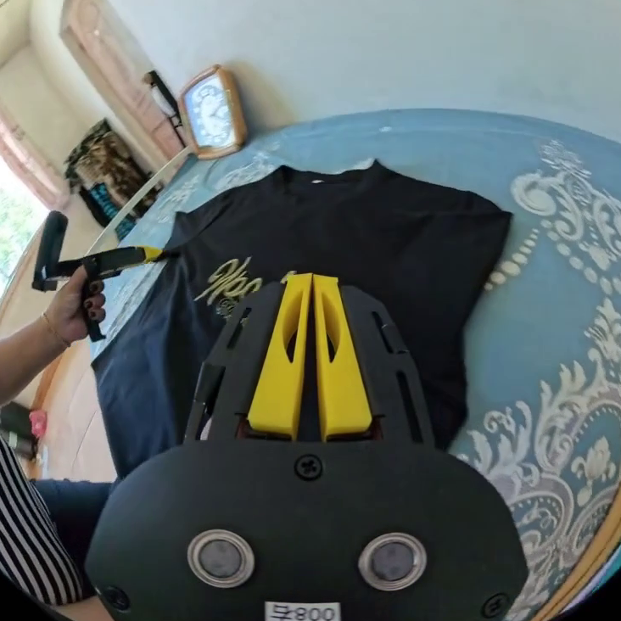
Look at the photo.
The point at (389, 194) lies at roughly 31.9cm from the camera.
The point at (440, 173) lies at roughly 30.9cm from the camera.
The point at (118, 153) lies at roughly 140.8cm from the camera.
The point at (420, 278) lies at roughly 24.3cm from the camera.
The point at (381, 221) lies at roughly 30.2cm from the camera.
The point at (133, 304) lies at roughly 49.4cm from the camera.
